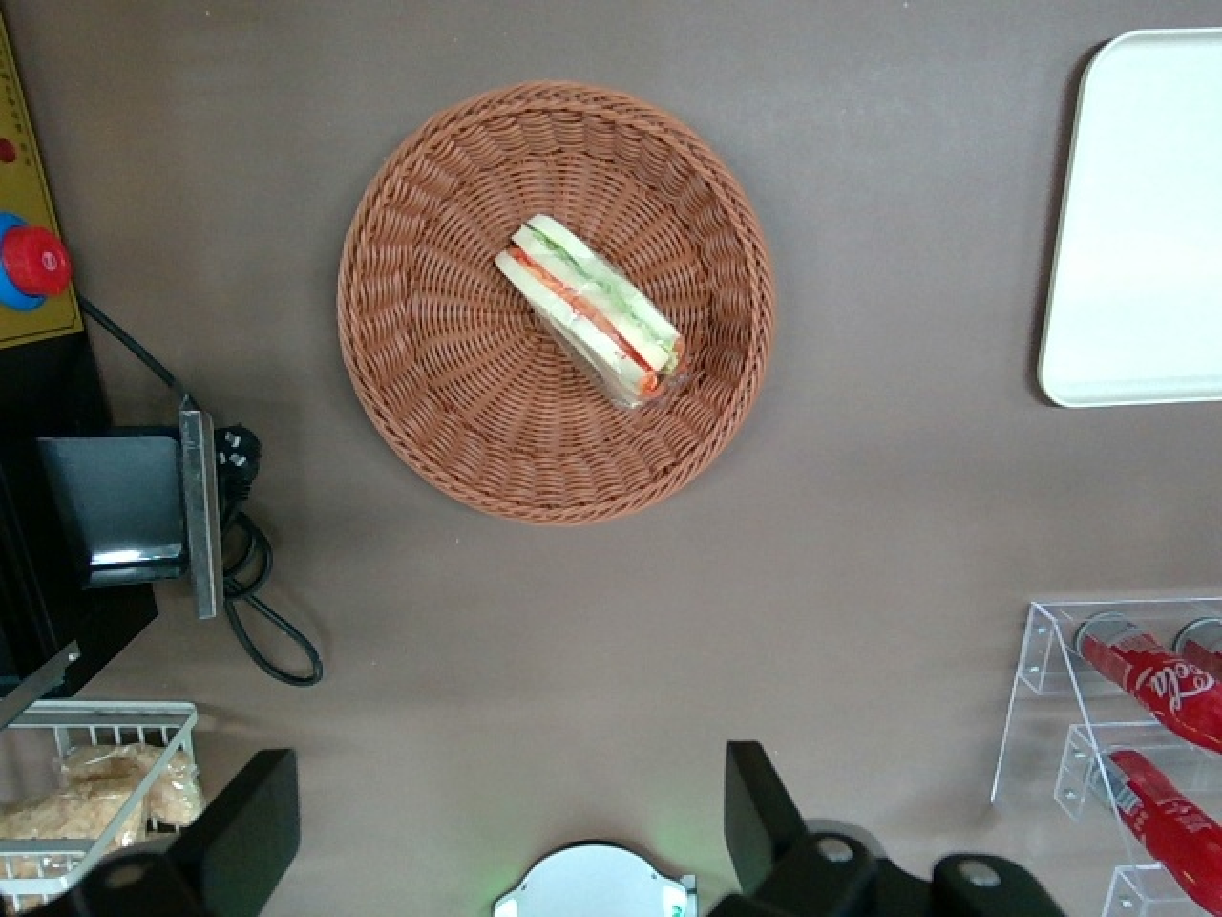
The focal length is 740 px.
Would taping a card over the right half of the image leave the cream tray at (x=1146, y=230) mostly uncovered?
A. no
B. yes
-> A
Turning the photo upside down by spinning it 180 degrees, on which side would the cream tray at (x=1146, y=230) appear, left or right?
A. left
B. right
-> A
